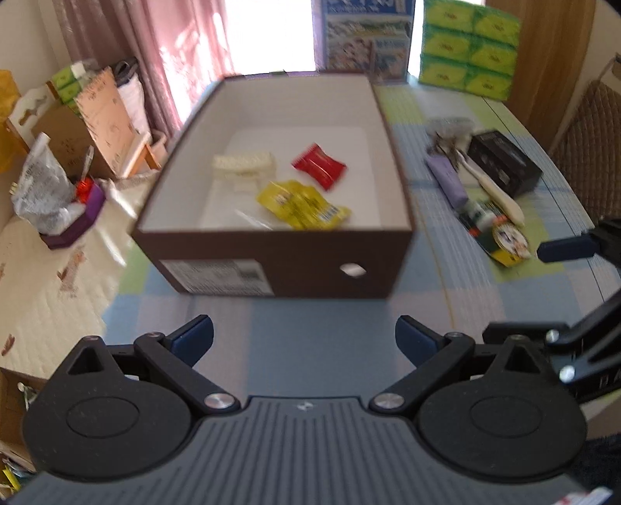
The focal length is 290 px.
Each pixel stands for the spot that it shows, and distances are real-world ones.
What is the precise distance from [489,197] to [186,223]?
0.440m

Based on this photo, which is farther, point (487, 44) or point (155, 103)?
point (155, 103)

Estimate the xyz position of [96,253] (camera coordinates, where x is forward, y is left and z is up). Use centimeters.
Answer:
(70.8, 62.7, -2.3)

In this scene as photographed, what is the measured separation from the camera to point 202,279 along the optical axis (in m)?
0.278

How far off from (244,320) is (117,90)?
1.329m

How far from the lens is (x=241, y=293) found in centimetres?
29.9

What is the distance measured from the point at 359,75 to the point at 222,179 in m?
0.276

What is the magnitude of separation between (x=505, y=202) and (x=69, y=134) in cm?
128.6

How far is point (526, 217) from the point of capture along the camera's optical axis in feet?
1.158

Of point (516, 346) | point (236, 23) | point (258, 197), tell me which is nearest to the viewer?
point (516, 346)

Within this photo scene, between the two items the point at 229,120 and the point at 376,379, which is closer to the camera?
the point at 376,379

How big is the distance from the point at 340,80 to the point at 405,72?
0.294 meters

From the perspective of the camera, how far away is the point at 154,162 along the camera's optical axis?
1317 millimetres

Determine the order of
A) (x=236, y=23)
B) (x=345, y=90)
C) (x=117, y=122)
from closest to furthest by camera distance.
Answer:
1. (x=345, y=90)
2. (x=117, y=122)
3. (x=236, y=23)

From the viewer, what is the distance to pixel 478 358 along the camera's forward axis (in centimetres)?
7.7

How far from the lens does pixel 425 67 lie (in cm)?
57.0

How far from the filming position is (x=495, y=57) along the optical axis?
1.574ft

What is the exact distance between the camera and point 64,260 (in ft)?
2.309

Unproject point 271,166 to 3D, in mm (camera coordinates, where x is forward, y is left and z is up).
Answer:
(379, 44, 107)

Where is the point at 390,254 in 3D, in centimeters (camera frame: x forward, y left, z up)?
(22.7, -7.0, -0.7)

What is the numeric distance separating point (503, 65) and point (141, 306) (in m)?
0.890

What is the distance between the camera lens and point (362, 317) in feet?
0.947
